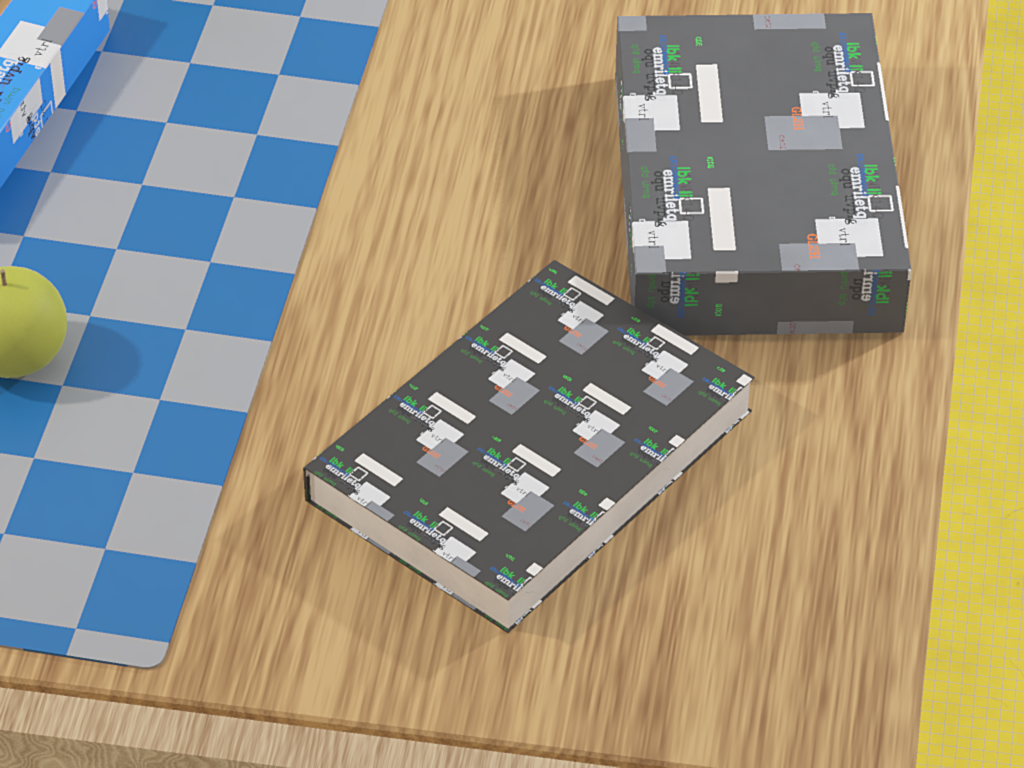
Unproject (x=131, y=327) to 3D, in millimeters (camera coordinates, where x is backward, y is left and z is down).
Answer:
(-1841, 207, -31)

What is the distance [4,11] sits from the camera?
1.968 metres

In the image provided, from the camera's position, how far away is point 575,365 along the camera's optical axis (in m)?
1.789

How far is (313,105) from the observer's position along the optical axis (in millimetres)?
1968

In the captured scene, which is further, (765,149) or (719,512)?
(765,149)

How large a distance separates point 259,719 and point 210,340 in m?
0.257

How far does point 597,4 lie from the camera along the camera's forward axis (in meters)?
2.036

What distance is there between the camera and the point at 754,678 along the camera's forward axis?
1.676 m

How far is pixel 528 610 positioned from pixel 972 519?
3.178 feet

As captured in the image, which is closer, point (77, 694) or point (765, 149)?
point (77, 694)

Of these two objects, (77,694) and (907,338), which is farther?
(907,338)

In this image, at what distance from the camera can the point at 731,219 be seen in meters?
1.835

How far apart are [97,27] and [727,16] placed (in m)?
0.371

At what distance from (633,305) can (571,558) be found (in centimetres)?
17.8

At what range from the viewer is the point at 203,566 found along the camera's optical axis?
5.659ft

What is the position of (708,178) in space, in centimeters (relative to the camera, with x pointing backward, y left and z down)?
(-185.8, -10.8, -11.3)

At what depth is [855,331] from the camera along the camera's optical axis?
184.1 centimetres

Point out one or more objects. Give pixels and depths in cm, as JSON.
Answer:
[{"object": "book", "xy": [528, 443], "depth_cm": 174.9}]
